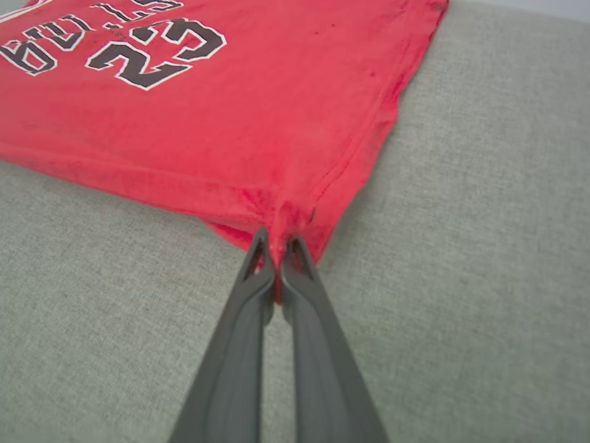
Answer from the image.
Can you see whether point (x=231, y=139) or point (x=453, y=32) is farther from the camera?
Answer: point (x=453, y=32)
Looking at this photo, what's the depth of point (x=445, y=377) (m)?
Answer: roughly 0.128m
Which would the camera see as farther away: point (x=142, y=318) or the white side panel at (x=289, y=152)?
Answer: I can't see the white side panel here.
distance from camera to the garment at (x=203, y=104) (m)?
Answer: roughly 0.195m
